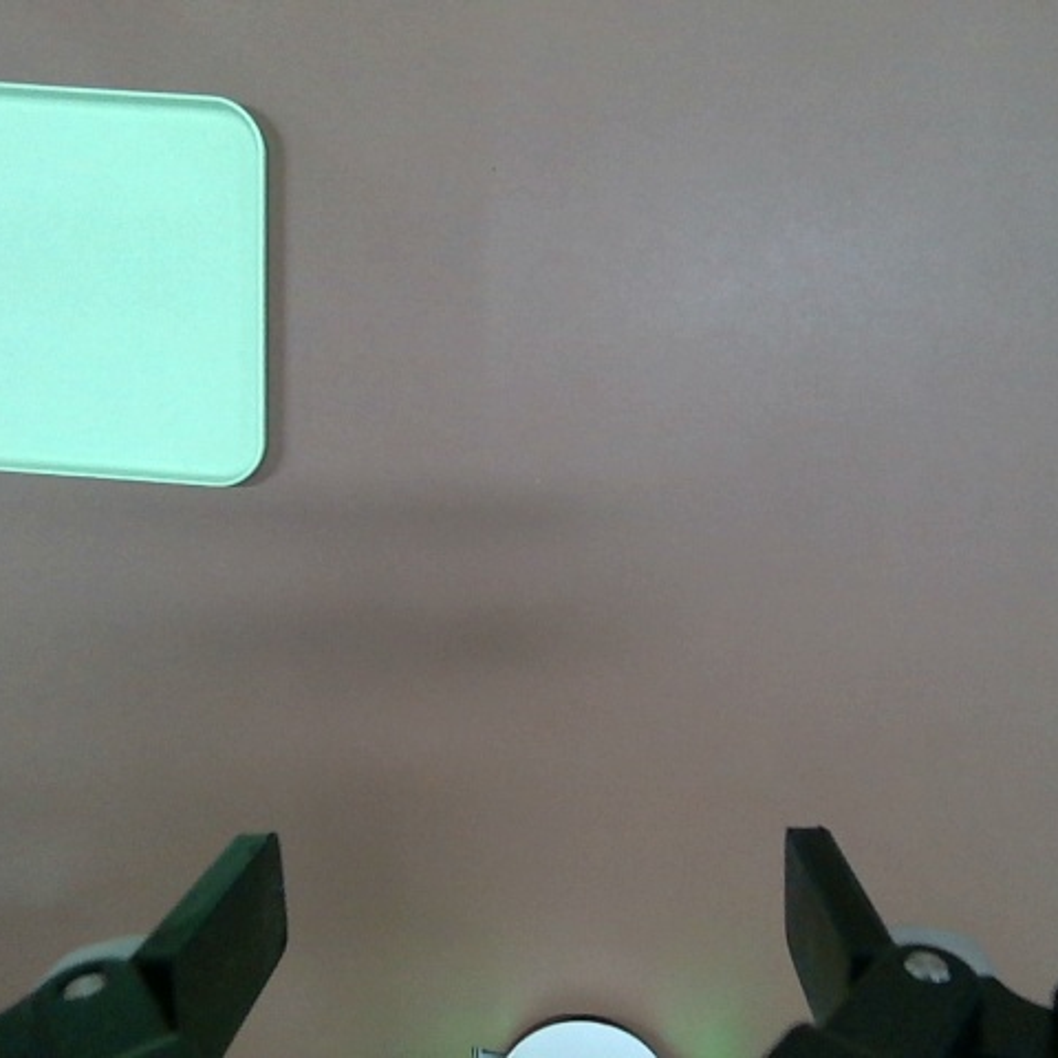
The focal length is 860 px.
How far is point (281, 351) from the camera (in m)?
0.607
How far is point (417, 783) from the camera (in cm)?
66.2
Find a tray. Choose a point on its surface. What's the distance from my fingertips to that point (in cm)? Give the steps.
Where the fingertips would meet: pixel (535, 843), depth ~ 16.4 cm
Tray: pixel (58, 276), depth ~ 60.1 cm
Forward = object depth - fingertip depth = 60.1 - 16.4 = 43.7 cm
Right of the fingertips ~ -36.9 cm
Down from the fingertips ~ -24.2 cm
Distance = sqrt(forward**2 + right**2 + down**2) = sqrt(43.7**2 + (-36.9)**2 + (-24.2)**2) = 62.1 cm
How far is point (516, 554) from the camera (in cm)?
62.6
